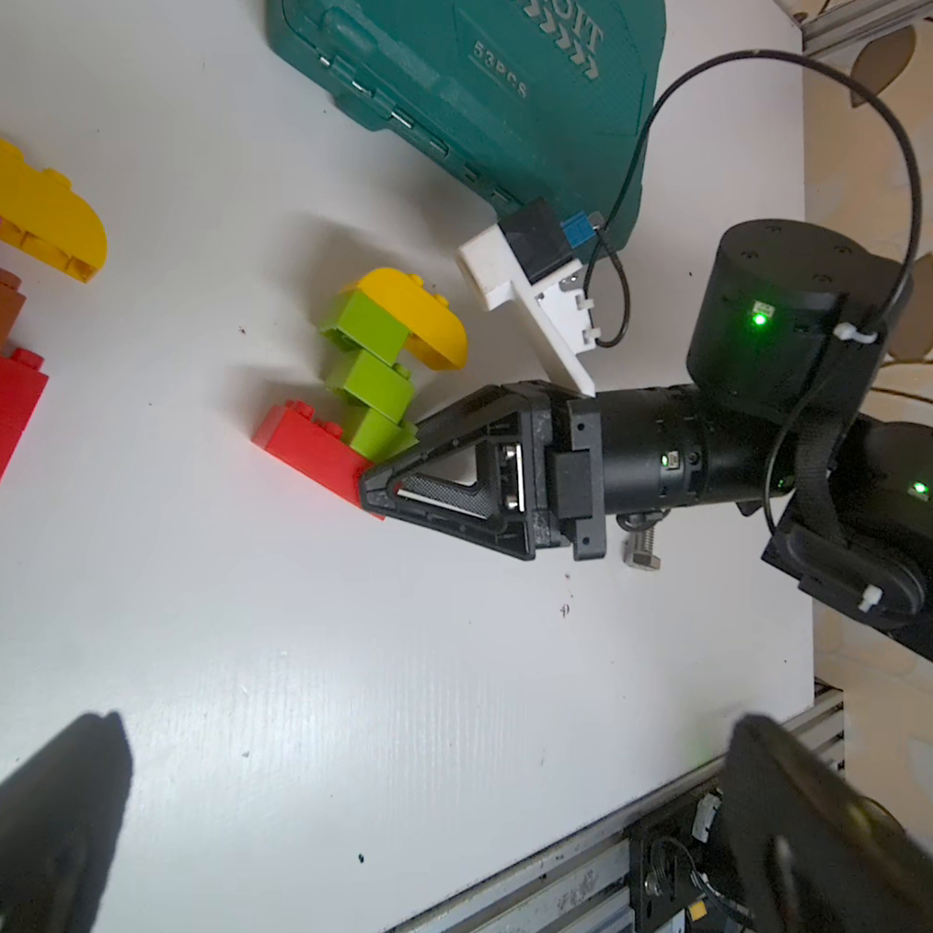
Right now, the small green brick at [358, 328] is 202 mm from the gripper tips.
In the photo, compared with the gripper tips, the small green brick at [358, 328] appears higher.
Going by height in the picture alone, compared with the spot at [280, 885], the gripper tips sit higher.
